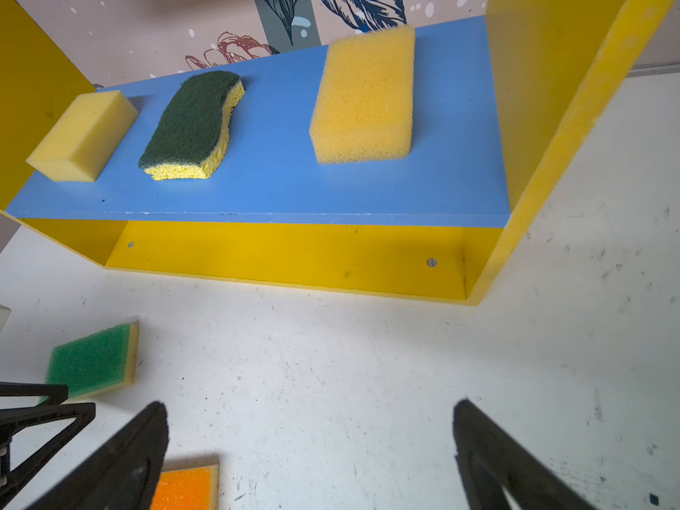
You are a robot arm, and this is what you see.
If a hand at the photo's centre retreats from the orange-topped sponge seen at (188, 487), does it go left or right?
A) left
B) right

B

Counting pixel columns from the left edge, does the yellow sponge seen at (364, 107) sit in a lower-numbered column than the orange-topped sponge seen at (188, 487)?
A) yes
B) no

B

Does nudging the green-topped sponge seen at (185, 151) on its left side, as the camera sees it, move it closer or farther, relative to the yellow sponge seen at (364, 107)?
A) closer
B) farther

A

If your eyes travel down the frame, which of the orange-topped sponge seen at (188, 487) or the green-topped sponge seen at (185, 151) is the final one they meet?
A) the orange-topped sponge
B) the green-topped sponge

A

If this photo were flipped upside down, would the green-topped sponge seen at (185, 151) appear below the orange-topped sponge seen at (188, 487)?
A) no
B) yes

B

